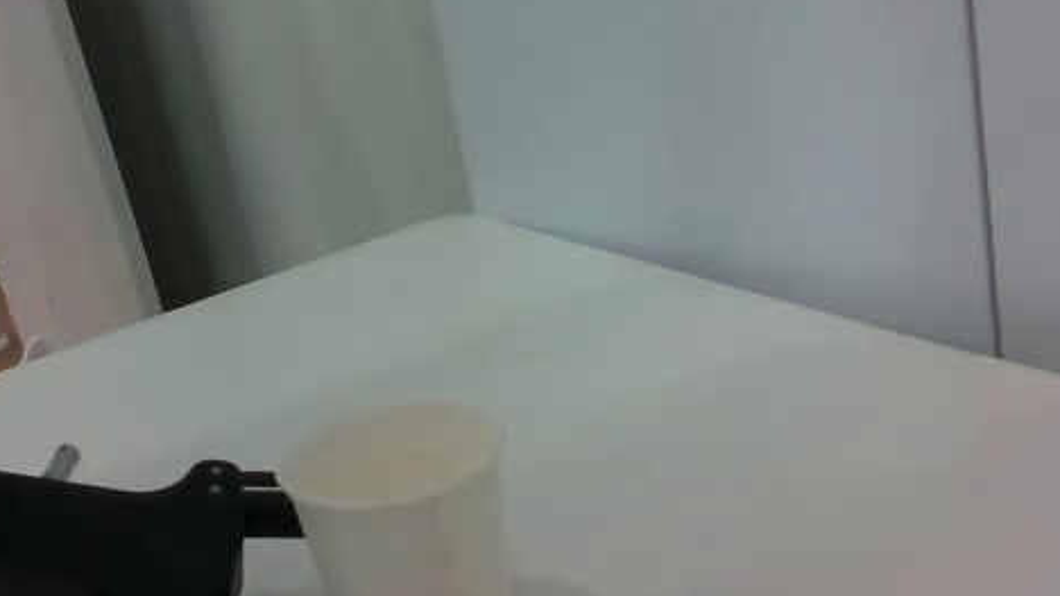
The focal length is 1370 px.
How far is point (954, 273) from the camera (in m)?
0.58
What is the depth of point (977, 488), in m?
0.49
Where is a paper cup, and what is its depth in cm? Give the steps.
Location: (406, 572)
Edges: (321, 568), (510, 552)
Size in pixels = sqrt((510 - 321)**2 + (568 - 552)**2) = 190 px
True size ~ 5.9 cm
Distance = focal length * true size / size in pixels = 1370 * 5.9 / 190 = 42.5 cm
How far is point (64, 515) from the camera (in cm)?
43.3
